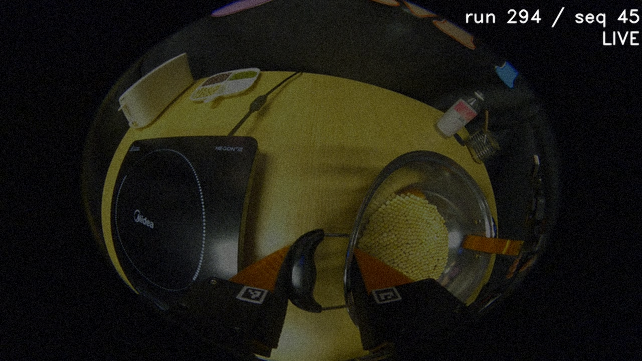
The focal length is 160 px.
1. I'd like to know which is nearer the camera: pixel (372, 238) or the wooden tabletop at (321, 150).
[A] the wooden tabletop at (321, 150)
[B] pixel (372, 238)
[B]
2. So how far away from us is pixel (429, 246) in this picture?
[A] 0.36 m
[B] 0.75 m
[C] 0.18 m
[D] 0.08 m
[C]
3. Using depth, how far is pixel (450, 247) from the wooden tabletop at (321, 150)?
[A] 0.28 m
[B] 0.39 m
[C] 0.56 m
[A]
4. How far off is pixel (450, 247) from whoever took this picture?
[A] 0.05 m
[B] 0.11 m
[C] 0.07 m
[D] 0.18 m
[D]
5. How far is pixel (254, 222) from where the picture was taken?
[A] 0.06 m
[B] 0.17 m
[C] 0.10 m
[B]
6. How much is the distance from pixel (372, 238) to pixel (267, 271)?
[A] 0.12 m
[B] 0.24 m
[A]
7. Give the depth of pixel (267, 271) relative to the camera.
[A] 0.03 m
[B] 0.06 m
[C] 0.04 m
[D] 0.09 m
[D]
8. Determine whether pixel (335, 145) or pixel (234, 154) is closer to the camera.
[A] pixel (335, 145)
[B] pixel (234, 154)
[B]
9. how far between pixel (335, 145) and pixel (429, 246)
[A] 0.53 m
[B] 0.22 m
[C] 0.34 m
[B]
